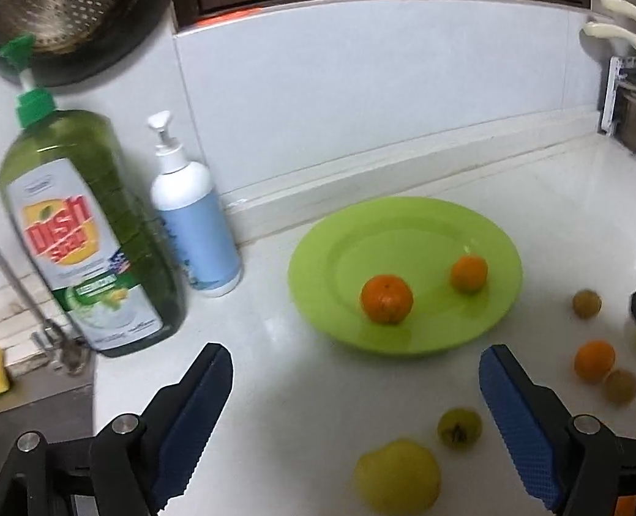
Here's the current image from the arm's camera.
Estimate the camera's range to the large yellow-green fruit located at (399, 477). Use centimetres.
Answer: 17.3
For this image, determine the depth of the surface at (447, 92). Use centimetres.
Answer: 43.9
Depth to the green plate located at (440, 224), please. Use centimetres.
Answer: 39.2
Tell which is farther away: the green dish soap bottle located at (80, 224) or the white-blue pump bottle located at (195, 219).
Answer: white-blue pump bottle
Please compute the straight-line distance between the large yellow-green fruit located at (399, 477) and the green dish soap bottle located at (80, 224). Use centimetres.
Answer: 27.1
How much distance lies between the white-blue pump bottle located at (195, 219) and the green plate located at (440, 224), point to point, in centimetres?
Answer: 25.2
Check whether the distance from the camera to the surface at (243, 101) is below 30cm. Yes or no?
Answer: no
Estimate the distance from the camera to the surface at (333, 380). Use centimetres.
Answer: 28.1
